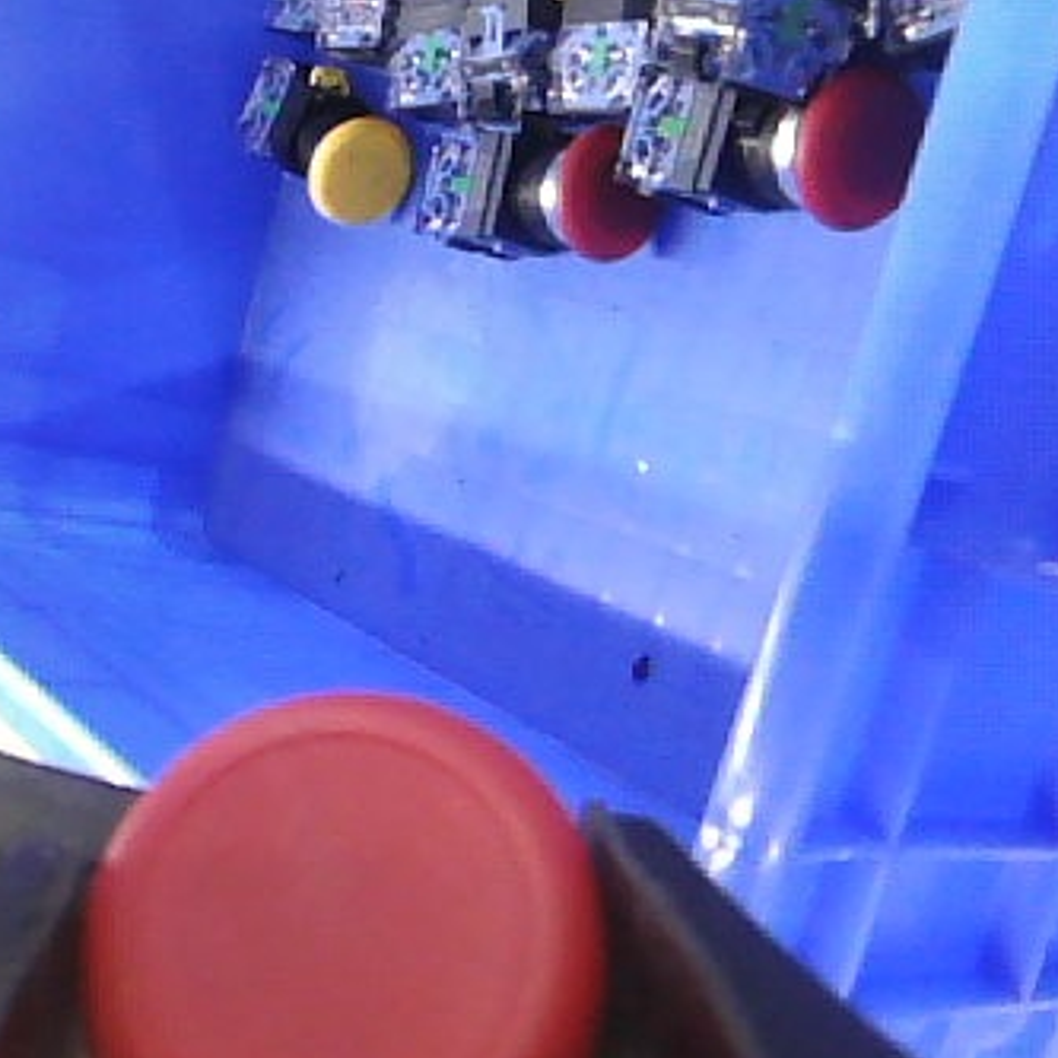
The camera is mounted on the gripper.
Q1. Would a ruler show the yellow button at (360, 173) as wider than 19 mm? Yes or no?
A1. Yes.

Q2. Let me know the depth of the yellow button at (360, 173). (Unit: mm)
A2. Along the camera's viewing axis, the yellow button at (360, 173) is 537 mm out.

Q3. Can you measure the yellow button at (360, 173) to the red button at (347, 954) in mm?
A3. A straight line from the yellow button at (360, 173) to the red button at (347, 954) would be 463 mm long.

